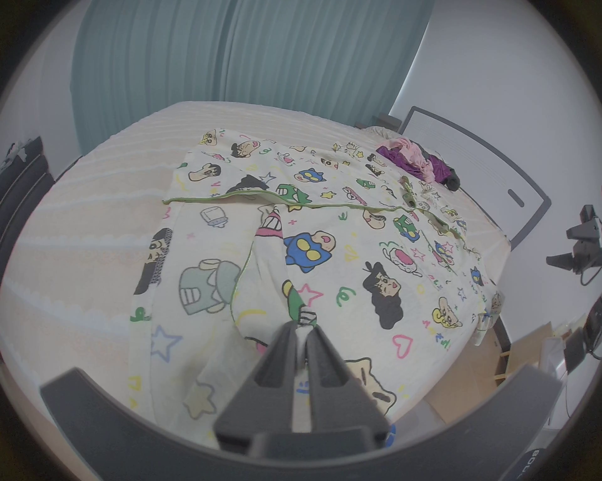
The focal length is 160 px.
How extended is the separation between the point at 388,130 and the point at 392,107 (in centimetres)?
64.9

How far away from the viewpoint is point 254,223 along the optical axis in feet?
0.496

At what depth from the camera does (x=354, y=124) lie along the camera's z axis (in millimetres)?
1545

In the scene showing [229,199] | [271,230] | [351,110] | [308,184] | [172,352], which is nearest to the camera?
[172,352]

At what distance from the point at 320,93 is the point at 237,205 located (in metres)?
1.694

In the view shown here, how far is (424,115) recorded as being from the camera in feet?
3.497

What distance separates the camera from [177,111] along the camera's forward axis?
496mm

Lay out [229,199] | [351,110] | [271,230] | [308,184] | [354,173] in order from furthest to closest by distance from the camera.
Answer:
1. [351,110]
2. [354,173]
3. [308,184]
4. [229,199]
5. [271,230]

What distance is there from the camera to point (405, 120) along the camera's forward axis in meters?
1.245

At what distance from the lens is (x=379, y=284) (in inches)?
5.59

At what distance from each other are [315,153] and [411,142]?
76.6cm

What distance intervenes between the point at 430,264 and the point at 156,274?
30.0cm

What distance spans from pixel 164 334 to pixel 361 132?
139.2cm

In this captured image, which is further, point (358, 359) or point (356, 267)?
point (356, 267)

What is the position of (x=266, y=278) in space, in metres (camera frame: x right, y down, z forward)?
(-0.023, 0.026, 0.109)

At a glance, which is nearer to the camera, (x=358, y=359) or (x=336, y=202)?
(x=358, y=359)

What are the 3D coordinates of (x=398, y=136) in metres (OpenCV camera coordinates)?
(0.835, -0.881, 1.098)

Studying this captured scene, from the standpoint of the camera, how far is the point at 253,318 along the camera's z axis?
0.089 metres

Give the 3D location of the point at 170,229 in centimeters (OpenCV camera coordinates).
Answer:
(-11.9, -1.0, 12.5)

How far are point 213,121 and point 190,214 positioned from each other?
1.575 ft

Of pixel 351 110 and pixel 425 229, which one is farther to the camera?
pixel 351 110

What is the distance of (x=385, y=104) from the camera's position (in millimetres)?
1382

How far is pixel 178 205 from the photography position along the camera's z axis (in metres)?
0.145
